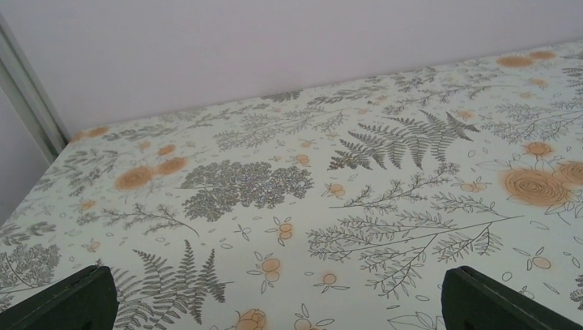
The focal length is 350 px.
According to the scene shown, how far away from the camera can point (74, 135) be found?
471mm

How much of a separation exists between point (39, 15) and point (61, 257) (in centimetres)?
30.5

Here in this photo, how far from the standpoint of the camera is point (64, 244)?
0.957ft

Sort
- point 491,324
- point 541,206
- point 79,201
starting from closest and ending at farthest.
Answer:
point 491,324
point 541,206
point 79,201

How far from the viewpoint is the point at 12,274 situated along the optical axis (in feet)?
0.88

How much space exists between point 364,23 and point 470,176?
25.5 centimetres

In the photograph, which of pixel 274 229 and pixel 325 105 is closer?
pixel 274 229

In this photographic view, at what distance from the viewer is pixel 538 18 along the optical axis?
0.48 metres

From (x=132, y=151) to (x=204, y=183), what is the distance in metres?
0.13

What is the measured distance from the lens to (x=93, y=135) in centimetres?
46.2

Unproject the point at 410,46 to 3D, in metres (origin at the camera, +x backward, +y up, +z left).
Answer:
(-0.482, 0.161, -0.161)

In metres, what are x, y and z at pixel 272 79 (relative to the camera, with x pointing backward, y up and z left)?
(-0.484, 0.118, 0.027)

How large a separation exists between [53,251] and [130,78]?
257 millimetres

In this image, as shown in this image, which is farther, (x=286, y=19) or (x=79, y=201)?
(x=286, y=19)

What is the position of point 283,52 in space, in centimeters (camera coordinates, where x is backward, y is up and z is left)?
(-46.4, 15.0, 1.1)

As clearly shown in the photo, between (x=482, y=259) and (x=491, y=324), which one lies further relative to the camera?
(x=482, y=259)

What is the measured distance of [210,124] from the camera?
0.44m

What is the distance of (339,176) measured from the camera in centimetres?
32.1

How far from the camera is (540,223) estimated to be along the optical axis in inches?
9.86

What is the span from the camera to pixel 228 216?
0.30 meters

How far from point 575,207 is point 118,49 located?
492 millimetres

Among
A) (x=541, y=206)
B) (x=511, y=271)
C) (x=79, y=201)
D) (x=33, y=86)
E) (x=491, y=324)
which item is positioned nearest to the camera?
(x=491, y=324)

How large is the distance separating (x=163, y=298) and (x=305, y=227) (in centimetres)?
11.4
